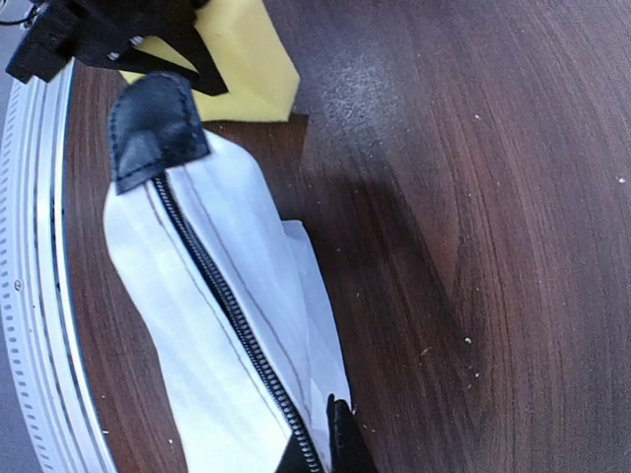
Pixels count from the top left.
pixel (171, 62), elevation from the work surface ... 0.07 metres
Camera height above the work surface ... 0.18 metres
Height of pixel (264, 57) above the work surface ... 0.06 metres
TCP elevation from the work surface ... 0.09 metres
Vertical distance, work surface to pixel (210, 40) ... 0.08 metres
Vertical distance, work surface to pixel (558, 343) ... 0.00 metres
